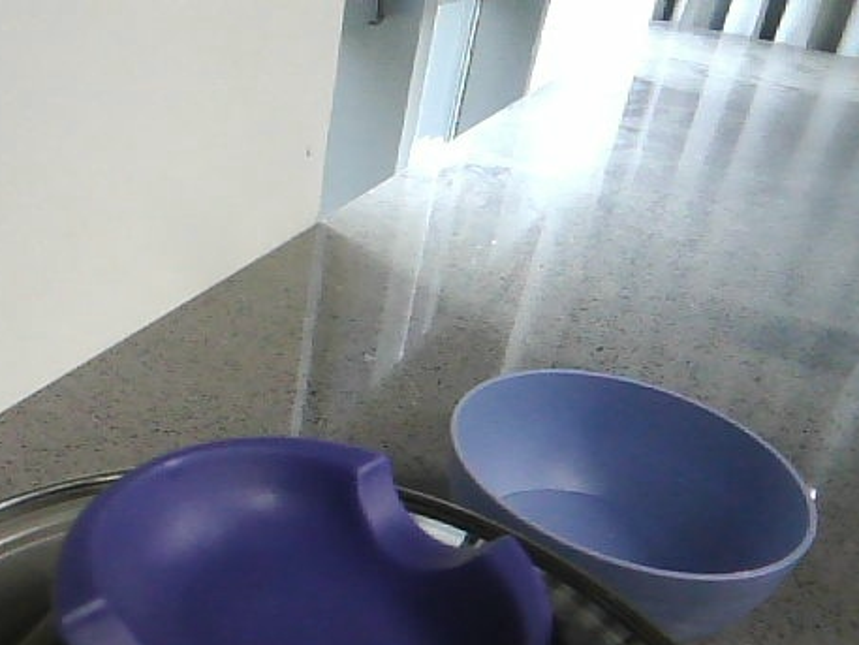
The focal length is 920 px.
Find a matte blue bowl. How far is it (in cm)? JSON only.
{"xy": [670, 503], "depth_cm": 44.6}
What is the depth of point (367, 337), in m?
0.581
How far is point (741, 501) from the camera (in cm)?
41.4
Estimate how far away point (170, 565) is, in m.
0.118
